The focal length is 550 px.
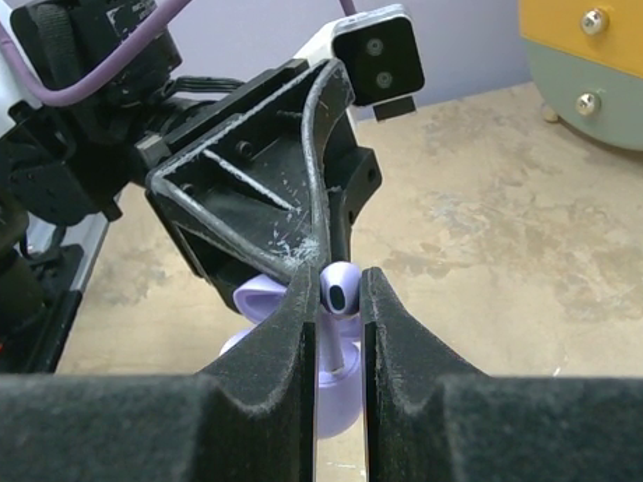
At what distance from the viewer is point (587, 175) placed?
512mm

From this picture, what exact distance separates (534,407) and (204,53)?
2.289 feet

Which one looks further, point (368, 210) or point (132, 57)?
point (368, 210)

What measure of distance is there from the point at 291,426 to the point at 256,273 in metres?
0.17

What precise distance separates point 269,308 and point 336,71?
0.11 meters

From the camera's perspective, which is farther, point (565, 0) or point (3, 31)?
point (565, 0)

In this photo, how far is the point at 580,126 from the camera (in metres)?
0.54

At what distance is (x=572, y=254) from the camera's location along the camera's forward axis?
43.7 centimetres

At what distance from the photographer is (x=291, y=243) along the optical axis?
179 mm

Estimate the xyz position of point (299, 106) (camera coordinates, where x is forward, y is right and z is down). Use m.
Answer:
(0.239, -0.009, -0.059)

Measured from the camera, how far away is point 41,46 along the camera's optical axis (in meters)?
0.25

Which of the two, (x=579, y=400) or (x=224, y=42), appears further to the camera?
(x=224, y=42)

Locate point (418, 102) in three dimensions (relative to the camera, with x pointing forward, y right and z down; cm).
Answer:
(73.1, 13.1, -18.7)

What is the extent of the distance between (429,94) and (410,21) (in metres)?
0.49

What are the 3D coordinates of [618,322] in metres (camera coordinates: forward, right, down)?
(0.378, 0.209, 0.057)

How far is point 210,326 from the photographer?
469 mm

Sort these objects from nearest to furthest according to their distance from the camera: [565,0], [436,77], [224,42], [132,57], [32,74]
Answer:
[132,57] → [32,74] → [565,0] → [224,42] → [436,77]

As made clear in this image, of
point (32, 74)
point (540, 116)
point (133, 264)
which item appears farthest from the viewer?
point (540, 116)

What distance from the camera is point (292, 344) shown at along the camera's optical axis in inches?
3.61

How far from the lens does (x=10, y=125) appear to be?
0.30m

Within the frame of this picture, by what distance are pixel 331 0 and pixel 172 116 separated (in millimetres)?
443

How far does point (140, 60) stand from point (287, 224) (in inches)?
5.39

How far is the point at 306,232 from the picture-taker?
18.1cm
